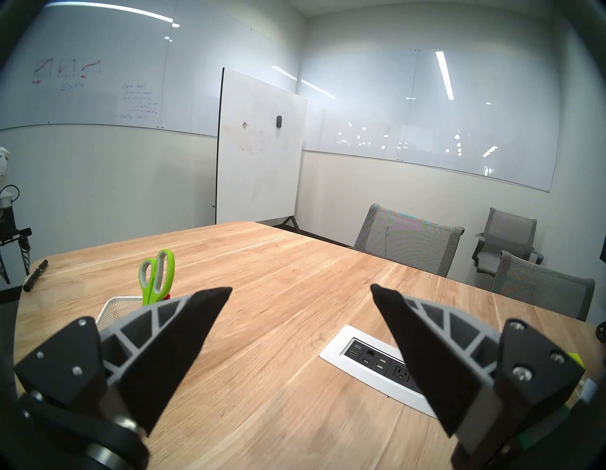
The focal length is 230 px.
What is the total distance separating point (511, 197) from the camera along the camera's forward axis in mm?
1805

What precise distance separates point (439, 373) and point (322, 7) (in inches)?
144.19

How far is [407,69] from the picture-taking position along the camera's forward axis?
2.164m

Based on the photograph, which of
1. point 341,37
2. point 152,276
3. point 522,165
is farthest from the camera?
point 341,37

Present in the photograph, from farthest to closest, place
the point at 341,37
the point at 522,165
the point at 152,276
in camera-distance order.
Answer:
the point at 341,37 → the point at 522,165 → the point at 152,276

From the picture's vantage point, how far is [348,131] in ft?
8.758

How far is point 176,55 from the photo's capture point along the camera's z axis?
5.579 ft

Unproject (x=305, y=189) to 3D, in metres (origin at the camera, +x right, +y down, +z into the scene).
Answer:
(0.090, -0.538, 3.156)

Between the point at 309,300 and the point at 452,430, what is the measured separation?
0.532 m

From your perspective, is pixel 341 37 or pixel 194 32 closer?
pixel 194 32

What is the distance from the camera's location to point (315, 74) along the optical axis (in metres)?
2.790

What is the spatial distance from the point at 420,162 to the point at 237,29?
230.5 cm

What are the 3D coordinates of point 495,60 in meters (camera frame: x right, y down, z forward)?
(1.861, -1.594, 1.647)

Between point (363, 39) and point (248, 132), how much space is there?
5.795 ft

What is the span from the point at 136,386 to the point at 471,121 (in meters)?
2.719

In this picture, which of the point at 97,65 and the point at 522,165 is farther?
the point at 522,165

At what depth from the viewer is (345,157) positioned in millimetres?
2747

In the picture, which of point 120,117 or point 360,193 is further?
point 360,193

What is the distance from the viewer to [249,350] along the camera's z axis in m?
0.396

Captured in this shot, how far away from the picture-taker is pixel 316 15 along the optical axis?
2.634 m

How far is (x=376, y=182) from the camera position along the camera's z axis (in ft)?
8.424

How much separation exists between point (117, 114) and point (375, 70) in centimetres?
255.6

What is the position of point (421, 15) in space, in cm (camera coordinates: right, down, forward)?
(129.8, -227.3, 194.6)
